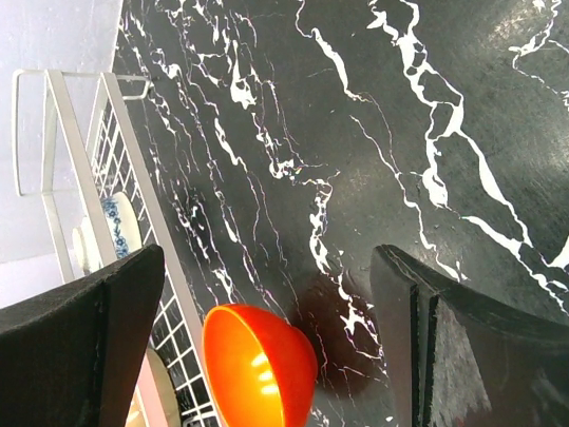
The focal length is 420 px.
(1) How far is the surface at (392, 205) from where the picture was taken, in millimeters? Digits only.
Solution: 232
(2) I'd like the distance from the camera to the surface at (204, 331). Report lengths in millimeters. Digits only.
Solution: 334
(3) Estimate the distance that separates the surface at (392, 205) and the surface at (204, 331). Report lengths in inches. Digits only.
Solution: 7.4
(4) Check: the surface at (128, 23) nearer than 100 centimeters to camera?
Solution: Yep
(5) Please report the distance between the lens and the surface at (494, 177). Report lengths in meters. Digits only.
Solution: 0.183
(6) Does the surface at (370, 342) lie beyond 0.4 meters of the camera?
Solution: Nope
